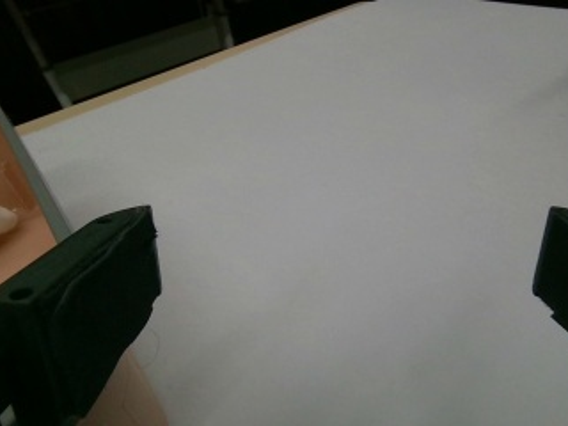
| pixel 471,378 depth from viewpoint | 154 millimetres |
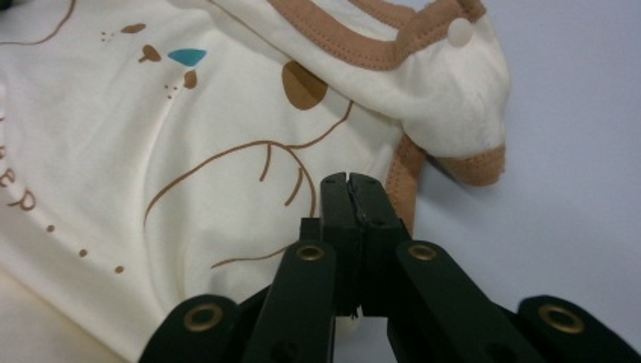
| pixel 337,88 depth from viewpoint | 137 millimetres |
